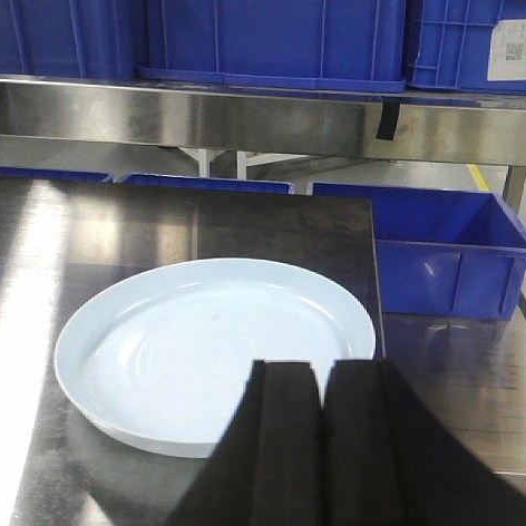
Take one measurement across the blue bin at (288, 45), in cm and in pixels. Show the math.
Real size ≈ 33.6 cm
Edge pixels: (149, 45), (401, 45)
Apparent size = 401 - 149 = 252 px
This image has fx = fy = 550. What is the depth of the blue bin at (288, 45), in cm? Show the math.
Distance = focal length · real size / apparent size = 550 · 33.6 / 252 = 73.3 cm
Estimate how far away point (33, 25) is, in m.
0.628
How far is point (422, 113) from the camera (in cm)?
57.3
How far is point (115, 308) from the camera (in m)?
0.378
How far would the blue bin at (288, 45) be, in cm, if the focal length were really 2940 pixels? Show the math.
Distance = focal length · real size / apparent size = 2940 · 33.6 / 252 = 392.0 cm
